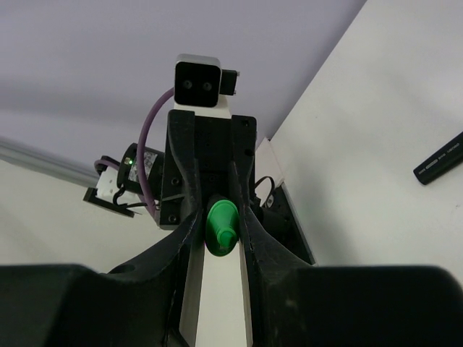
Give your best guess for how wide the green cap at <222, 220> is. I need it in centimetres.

That'd be about 1.4 cm.

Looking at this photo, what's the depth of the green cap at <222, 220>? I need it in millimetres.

The depth is 131 mm.

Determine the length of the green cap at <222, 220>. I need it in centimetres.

Around 2.7 cm long.

